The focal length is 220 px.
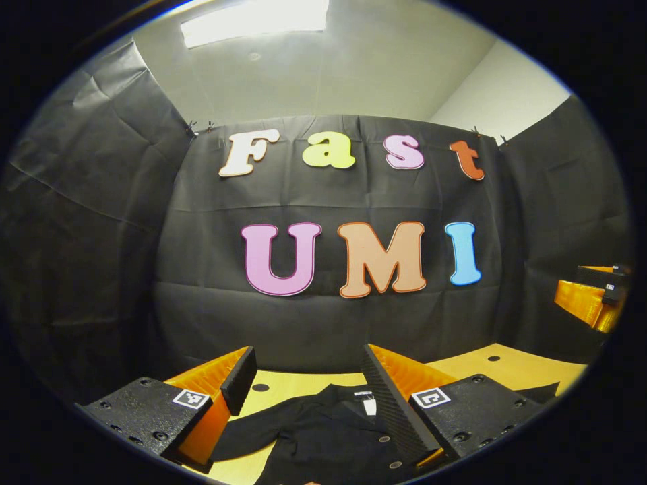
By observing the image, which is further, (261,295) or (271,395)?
(261,295)

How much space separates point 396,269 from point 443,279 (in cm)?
25.2

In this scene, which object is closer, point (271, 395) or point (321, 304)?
point (271, 395)

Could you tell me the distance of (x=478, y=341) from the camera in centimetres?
78.9

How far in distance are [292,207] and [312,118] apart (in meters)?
0.706

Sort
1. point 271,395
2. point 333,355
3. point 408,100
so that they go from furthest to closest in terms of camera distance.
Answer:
point 408,100, point 333,355, point 271,395

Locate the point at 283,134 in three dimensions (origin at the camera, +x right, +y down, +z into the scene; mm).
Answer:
(-223, -714, 1077)

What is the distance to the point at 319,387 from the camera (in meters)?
0.625

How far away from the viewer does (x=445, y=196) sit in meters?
0.970

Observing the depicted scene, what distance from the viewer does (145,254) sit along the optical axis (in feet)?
2.506

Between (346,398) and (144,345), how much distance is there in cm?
96.4

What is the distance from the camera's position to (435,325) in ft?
2.696

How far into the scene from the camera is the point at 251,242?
36.29 inches

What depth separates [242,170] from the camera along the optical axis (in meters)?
1.019

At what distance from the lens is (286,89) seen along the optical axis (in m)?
1.755

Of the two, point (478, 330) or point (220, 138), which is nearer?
point (478, 330)

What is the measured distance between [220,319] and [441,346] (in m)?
1.047

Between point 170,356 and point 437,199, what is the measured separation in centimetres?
167.8

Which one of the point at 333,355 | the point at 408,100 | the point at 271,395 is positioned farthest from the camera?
the point at 408,100

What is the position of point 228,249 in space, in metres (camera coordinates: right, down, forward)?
(-0.439, 0.037, 0.915)

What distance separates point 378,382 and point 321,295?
0.778 m

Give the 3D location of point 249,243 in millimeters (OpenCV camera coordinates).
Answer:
(-335, 5, 921)

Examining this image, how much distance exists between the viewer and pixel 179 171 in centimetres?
102.8
